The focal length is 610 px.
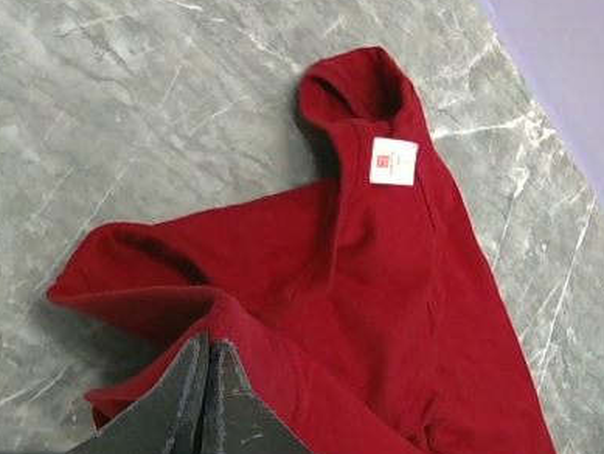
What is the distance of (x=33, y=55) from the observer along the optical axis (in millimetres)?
301

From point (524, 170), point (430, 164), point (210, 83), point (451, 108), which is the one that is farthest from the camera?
point (524, 170)

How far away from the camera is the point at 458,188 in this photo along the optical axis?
0.458m

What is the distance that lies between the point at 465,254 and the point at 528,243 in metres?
0.109

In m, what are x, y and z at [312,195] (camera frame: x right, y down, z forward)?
(0.006, -0.019, 0.380)

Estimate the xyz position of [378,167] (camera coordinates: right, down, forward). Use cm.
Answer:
(4.3, -3.4, 36.5)

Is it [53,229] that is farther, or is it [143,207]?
[143,207]

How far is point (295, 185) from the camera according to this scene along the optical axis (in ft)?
1.296

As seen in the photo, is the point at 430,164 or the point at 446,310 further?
the point at 446,310

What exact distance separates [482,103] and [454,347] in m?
0.200

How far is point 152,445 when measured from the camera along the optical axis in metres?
0.078

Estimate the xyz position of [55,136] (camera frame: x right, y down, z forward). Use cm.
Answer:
(-12.6, -4.7, 30.4)

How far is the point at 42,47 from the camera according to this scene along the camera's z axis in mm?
304

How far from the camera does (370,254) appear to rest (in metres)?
0.377

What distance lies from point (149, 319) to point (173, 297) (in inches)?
0.83

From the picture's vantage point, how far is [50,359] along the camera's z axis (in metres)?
0.291

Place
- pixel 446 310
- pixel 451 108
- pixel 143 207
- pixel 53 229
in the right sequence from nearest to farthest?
pixel 53 229, pixel 143 207, pixel 446 310, pixel 451 108

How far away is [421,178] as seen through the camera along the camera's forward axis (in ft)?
1.291

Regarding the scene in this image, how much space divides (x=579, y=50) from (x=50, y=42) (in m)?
0.411

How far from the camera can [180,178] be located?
34.5cm

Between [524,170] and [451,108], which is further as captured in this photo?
[524,170]

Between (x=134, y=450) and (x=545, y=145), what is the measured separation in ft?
1.812

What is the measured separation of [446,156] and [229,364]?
1.297 feet
